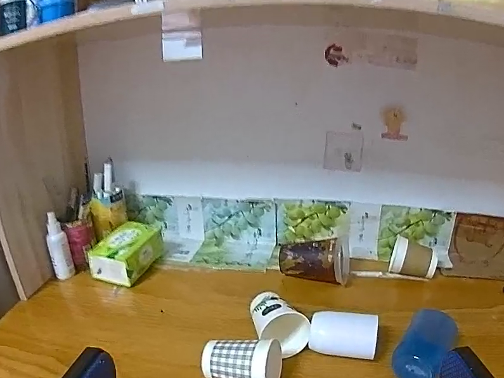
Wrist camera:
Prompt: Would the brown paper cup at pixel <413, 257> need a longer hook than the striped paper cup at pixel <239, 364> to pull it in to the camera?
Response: yes

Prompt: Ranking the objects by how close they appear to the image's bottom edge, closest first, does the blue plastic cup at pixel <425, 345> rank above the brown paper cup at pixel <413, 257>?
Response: yes

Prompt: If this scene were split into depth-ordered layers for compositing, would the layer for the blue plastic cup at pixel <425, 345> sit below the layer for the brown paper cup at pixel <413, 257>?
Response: no

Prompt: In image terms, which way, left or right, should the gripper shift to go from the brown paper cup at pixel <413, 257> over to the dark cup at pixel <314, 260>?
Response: left

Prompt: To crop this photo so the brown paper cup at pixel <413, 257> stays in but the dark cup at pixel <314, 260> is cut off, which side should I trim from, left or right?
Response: left

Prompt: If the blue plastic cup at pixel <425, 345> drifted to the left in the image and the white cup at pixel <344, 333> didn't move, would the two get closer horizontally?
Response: yes

